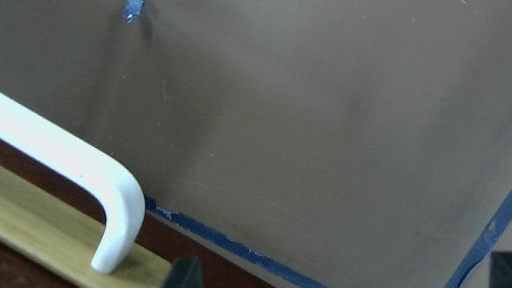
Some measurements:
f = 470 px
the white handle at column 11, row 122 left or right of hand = Left
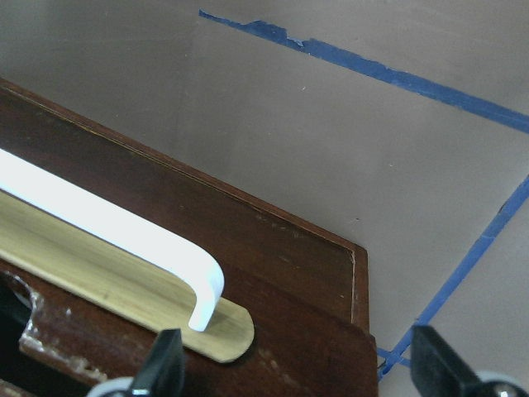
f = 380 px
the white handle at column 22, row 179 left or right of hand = Left
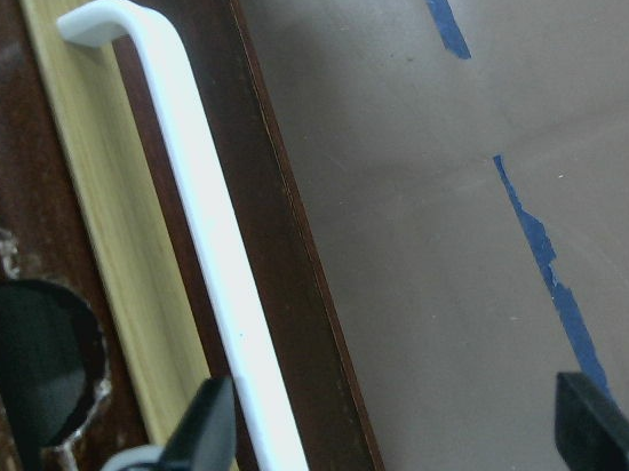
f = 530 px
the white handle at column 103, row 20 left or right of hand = Left
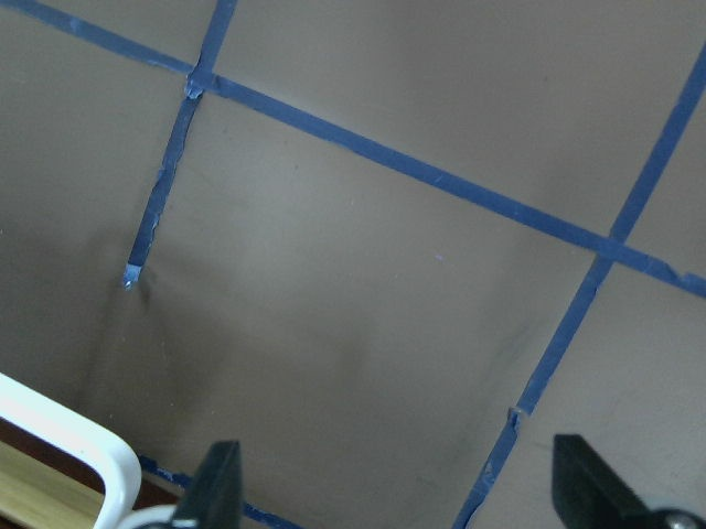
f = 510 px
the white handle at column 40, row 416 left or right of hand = Left
